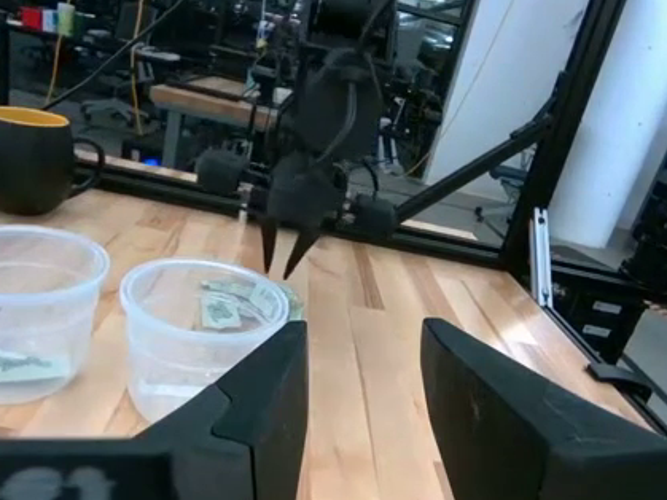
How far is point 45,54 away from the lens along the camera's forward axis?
11.369 ft

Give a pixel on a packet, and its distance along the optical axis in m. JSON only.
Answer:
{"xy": [10, 363], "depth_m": 0.294}

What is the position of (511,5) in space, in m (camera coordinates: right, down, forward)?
(1.066, -1.461, 3.092)

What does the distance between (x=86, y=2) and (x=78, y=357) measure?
3873mm

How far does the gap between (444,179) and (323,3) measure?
0.387 metres

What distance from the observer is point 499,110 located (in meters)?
3.271

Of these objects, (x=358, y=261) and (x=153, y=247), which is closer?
(x=153, y=247)

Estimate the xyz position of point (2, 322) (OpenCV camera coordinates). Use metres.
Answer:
(-0.181, 0.040, 0.276)

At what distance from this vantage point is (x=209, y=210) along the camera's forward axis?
0.723 m

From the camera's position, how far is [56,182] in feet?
1.840

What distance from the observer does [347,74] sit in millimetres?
358

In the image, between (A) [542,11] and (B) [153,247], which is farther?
(A) [542,11]

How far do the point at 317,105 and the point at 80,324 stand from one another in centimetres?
21.2

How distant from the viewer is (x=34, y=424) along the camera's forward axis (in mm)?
296

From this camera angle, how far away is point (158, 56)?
2876mm

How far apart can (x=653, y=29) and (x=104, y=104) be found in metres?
3.441

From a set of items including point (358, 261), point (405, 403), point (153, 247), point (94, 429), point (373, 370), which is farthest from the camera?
point (358, 261)

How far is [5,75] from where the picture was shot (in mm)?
3399
